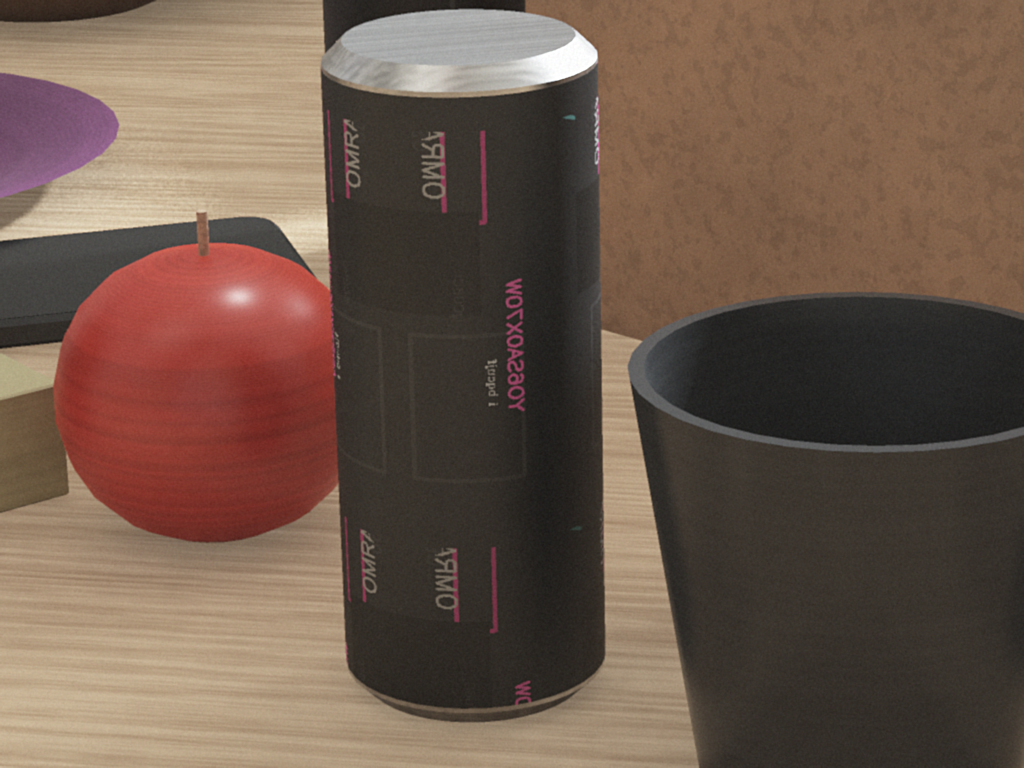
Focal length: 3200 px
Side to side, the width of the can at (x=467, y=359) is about fifty-three millimetres.
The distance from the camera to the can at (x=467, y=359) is six hundred six millimetres.
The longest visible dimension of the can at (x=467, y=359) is one hundred forty millimetres.
